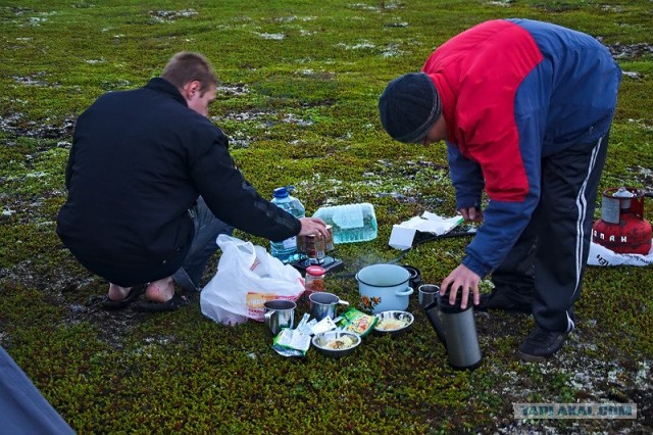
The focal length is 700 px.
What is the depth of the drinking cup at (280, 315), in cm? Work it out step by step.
Edge pixels: (275, 299), (275, 335)
Real span ≈ 25.1 cm
Span in the image = 335 - 299 = 36 px
Depth = focal length * real span / span in the image = 700 * 25.1 / 36 = 488.1 cm
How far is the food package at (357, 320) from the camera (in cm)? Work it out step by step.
Edge pixels: (341, 315), (373, 328)
Real span ≈ 24.1 cm
Span in the image = sqrt((373 - 341)^2 + (328 - 315)^2) = 35 px
Depth = focal length * real span / span in the image = 700 * 24.1 / 35 = 482.0 cm
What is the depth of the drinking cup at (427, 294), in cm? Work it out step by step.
Edge pixels: (424, 283), (424, 308)
Real span ≈ 18.2 cm
Span in the image = 308 - 283 = 25 px
Depth = focal length * real span / span in the image = 700 * 18.2 / 25 = 509.6 cm
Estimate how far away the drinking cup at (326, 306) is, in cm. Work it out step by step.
Edge pixels: (309, 305), (349, 305)
Real span ≈ 28.8 cm
Span in the image = 349 - 309 = 40 px
Depth = focal length * real span / span in the image = 700 * 28.8 / 40 = 504.0 cm
